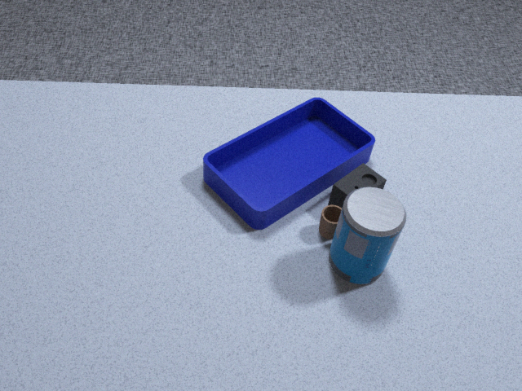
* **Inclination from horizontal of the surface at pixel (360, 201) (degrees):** 0
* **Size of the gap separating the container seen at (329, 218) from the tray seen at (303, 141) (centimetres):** 4.1
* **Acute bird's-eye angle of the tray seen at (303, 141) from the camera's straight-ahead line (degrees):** 44
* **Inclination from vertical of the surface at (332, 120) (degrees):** 0
